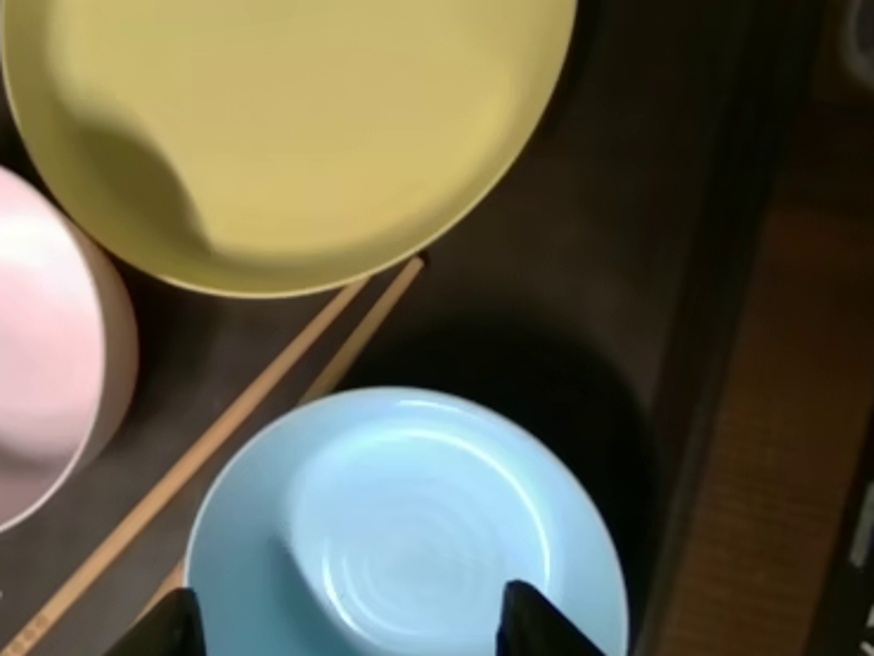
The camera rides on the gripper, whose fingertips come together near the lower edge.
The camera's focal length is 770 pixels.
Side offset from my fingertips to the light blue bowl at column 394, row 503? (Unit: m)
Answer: Around 0.018m right.
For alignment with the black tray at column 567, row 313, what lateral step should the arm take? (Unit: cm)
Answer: My estimate is 7.1cm right.
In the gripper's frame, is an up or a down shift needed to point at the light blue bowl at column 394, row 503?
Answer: Move down.
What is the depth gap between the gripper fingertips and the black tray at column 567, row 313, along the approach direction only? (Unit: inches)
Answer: I'd say 6.1in.
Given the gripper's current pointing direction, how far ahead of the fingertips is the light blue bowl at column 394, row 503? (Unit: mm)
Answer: The light blue bowl at column 394, row 503: 139mm.
